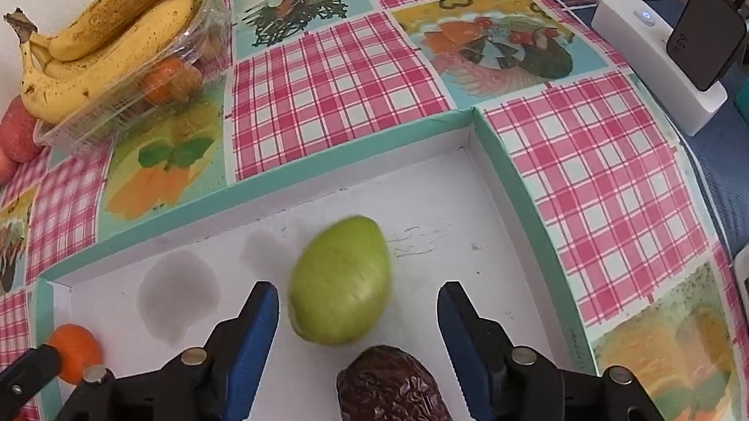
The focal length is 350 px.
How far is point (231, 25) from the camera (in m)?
0.269
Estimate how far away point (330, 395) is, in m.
0.134
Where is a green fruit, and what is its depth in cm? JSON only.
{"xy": [342, 275], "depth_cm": 12.0}
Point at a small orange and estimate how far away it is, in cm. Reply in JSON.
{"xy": [77, 346], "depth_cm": 13.9}
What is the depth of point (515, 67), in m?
0.179
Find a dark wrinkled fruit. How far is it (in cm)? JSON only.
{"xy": [390, 400], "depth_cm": 10.3}
